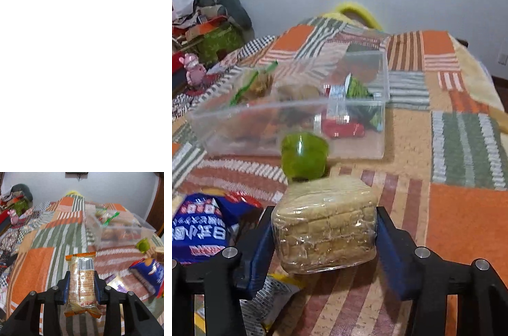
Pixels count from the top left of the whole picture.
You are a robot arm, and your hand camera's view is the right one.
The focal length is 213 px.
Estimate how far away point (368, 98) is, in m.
0.175
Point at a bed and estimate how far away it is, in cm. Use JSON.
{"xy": [480, 218], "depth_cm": 14.3}
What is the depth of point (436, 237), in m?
0.141
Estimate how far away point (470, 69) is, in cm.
42.0
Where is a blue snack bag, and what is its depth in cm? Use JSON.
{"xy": [193, 231], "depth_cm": 12.7}
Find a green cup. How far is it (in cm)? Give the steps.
Pixel: (304, 161)
Edges: (281, 157), (328, 155)
Apparent size = sqrt((328 - 281)^2 + (157 - 155)^2) = 47 px
Real size: about 4.4 cm
Depth = focal length * real size / apparent size = 213 * 4.4 / 47 = 19.9 cm
